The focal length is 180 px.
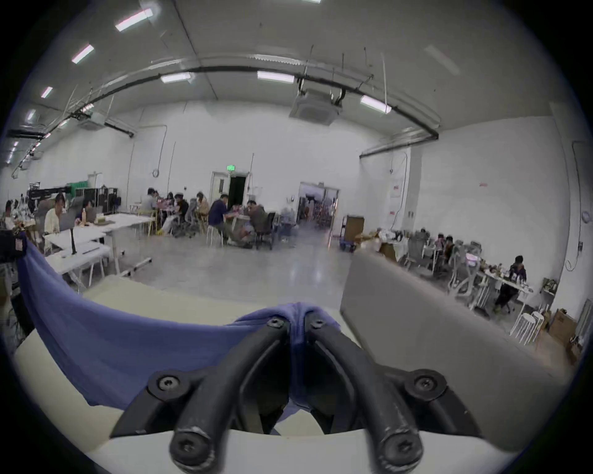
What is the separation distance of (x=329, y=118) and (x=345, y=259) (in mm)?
3465

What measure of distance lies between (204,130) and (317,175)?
4.996 metres

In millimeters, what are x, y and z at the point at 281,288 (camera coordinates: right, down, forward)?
(-223, 744, 2483)

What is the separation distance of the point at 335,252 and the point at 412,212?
420.3 cm

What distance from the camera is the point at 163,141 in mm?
5200

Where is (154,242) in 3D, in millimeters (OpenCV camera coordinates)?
(-3271, 129, 3186)

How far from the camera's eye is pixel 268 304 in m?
2.023

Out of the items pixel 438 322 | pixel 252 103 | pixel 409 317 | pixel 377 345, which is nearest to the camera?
pixel 438 322

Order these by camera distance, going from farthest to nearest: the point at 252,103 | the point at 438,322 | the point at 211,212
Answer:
1. the point at 252,103
2. the point at 211,212
3. the point at 438,322

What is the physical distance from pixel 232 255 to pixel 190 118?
6304mm

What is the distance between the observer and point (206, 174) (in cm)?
592.6

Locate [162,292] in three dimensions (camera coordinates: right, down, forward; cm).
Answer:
(-98.0, 40.2, 99.7)

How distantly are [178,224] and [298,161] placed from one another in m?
4.825

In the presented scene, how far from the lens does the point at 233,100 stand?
5404mm

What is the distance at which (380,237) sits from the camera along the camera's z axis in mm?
4382

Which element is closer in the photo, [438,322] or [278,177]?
[438,322]

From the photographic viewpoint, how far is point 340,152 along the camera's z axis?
6602 millimetres

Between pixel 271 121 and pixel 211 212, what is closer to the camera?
pixel 211 212

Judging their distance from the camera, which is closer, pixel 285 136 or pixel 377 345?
pixel 377 345

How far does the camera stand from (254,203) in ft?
13.382

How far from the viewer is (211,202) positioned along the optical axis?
6.236 metres

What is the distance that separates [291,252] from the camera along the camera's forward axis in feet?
14.212

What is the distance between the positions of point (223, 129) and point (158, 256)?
5.533 metres
